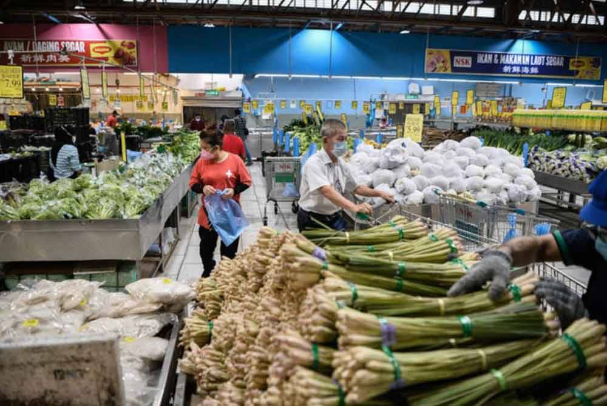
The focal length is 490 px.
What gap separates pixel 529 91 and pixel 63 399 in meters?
23.7

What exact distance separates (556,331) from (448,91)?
21466mm

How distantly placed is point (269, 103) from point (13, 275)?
36.5 ft

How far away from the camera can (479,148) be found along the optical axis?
6113mm

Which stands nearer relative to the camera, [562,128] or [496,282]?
[496,282]

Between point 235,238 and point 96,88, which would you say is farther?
point 96,88

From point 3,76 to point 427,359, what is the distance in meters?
9.85

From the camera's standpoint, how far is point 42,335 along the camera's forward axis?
252 centimetres

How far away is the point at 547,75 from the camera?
1661 centimetres

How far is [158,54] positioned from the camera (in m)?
14.8

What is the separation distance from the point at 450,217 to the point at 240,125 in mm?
10778

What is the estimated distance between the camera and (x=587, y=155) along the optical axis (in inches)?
325

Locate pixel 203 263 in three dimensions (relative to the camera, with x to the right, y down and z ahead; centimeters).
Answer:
(-104, 63, 511)

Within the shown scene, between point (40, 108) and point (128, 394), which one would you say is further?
point (40, 108)

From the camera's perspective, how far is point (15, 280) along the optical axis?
4.16 m

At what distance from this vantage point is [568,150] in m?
8.97

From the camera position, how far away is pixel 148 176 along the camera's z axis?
6234 millimetres

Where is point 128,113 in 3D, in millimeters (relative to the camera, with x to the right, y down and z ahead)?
(-8268, -4256, 23109)

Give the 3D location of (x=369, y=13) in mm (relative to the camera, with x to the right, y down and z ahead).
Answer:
(2052, -5910, 15250)

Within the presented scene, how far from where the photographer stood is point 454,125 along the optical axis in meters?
14.5

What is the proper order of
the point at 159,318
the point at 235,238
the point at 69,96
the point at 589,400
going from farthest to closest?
the point at 69,96, the point at 235,238, the point at 159,318, the point at 589,400

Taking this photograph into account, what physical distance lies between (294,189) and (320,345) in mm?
7212

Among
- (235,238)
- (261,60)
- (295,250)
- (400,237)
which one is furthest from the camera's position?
(261,60)
